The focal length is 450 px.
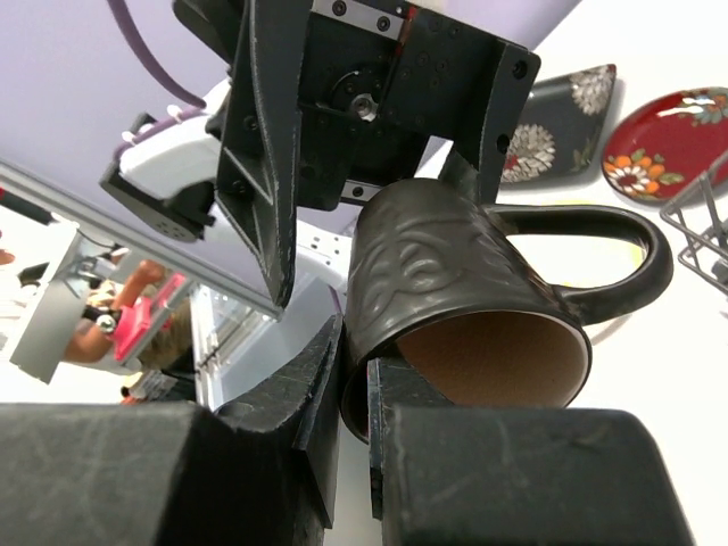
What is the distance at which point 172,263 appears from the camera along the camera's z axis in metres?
0.796

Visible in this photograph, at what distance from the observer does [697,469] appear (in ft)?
1.270

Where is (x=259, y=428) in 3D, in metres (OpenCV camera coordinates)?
(-0.010, 0.014, 0.040)

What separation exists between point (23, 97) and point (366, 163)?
62.2 cm

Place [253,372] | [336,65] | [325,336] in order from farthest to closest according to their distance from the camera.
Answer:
[253,372] > [336,65] > [325,336]

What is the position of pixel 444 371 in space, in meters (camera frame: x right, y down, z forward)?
(0.023, 0.032, 0.143)

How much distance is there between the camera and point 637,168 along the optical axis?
0.544m

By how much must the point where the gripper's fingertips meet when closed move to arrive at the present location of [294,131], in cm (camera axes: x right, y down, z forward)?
(-2.3, -6.9, 1.2)

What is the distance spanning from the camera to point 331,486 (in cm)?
8.7

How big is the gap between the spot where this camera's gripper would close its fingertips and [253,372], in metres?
0.812

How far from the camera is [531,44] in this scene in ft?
2.701

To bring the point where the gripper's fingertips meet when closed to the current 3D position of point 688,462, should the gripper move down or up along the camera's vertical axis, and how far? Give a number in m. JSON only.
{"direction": "down", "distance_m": 0.153}

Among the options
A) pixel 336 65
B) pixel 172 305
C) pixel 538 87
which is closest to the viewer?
pixel 336 65

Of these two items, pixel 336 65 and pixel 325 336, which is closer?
pixel 325 336

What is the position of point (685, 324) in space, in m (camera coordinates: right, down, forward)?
(0.314, 0.054, 0.444)

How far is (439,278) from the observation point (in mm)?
110

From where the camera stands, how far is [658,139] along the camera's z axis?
21.40 inches

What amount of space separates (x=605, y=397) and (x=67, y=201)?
77.4cm

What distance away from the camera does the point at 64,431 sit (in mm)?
33

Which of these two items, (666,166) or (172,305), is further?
(172,305)

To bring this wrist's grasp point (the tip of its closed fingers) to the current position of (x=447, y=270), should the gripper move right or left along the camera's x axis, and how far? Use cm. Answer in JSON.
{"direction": "right", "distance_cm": 2.4}

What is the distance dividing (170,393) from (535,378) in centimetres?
255.7

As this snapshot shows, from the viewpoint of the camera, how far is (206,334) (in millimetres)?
1107

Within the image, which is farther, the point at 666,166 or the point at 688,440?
the point at 666,166

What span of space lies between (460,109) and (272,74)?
0.095m

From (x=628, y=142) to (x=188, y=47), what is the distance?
61.8 cm

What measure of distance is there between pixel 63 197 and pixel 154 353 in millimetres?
972
